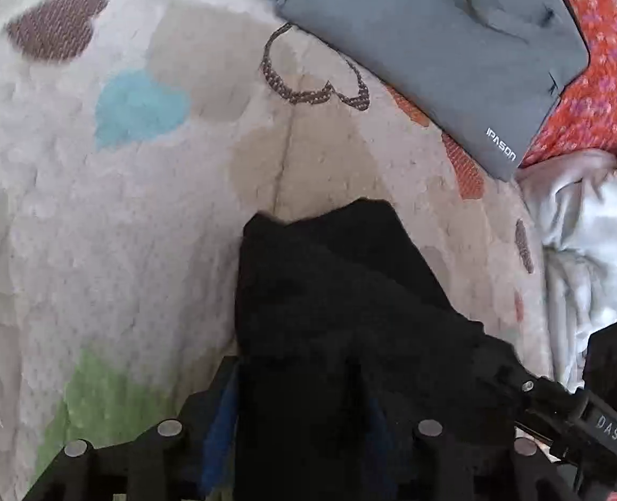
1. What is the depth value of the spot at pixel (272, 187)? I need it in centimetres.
approx. 17.1 centimeters
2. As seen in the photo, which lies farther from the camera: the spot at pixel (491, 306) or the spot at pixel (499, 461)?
the spot at pixel (491, 306)
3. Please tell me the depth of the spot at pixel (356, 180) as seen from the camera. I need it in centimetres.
approx. 21.0 centimeters
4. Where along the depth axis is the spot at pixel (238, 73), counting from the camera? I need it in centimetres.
approx. 19.0 centimeters
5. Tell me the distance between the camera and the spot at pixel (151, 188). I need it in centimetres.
approx. 13.5 centimeters
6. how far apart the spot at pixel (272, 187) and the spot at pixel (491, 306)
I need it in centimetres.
approx. 24.3 centimeters
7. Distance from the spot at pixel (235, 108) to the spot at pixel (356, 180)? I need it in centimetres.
approx. 8.9 centimeters
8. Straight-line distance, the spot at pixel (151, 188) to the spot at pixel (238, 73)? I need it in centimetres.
approx. 10.7 centimeters
